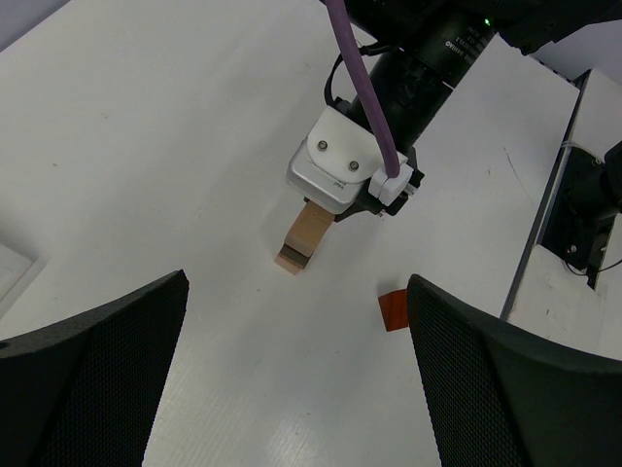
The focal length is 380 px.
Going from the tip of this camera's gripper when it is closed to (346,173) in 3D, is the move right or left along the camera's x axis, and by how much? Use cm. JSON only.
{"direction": "right", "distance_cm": 2.6}

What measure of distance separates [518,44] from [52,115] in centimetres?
47.9

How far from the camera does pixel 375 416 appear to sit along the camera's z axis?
0.418m

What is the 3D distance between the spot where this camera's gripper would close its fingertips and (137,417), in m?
0.069

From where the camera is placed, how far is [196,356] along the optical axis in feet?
1.304

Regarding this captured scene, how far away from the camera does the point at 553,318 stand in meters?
0.502

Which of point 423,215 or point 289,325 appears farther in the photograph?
point 423,215

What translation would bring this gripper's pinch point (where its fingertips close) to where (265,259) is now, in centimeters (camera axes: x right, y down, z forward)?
(-4.5, 1.0, 29.7)

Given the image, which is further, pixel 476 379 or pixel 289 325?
pixel 289 325

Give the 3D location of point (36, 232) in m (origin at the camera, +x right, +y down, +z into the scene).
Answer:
(-0.290, -0.004, 0.399)

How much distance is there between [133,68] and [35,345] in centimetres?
49.9

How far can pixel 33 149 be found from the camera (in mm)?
424

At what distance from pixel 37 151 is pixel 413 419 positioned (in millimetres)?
521

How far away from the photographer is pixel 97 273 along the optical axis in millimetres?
401

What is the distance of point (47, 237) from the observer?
1.313ft

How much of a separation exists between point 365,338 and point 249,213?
0.660 feet

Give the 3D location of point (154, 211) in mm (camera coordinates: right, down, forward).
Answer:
(-178, -28, 434)

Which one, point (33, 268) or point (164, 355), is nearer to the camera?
point (164, 355)

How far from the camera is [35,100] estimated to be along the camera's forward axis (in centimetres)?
44.2

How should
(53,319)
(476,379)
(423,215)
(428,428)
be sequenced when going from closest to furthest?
(476,379) < (53,319) < (428,428) < (423,215)

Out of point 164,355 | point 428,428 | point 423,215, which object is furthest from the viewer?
point 423,215

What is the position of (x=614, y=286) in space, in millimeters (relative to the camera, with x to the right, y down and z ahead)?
(448, 74, 553)

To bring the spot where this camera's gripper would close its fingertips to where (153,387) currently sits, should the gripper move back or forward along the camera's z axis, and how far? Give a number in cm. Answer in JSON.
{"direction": "back", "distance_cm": 2.9}

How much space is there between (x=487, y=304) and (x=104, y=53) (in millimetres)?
589

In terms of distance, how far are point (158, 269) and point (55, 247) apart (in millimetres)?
108

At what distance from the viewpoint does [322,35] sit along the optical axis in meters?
0.568

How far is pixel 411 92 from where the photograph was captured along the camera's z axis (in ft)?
0.807
